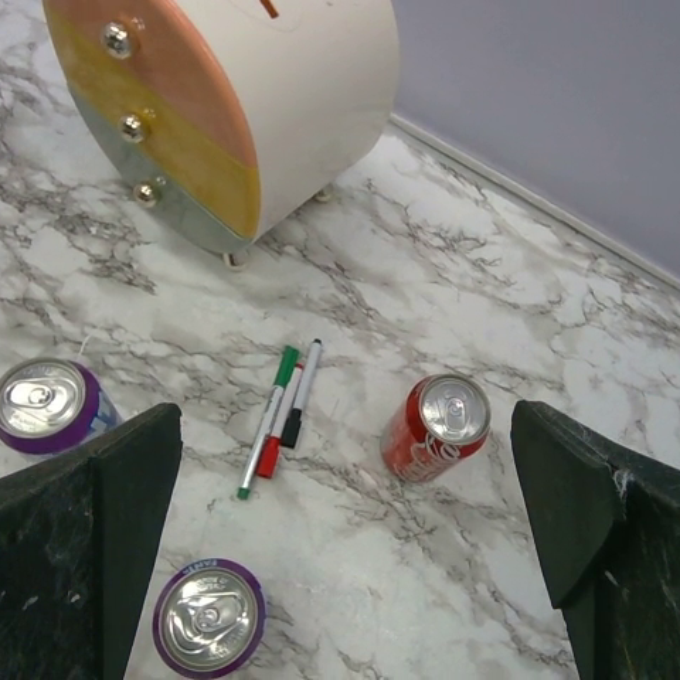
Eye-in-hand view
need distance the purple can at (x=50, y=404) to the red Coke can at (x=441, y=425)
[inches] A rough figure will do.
10 inches
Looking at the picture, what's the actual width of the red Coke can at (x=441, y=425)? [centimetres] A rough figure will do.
6 centimetres
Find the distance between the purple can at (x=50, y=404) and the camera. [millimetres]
346 millimetres
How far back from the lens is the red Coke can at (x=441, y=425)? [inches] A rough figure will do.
15 inches
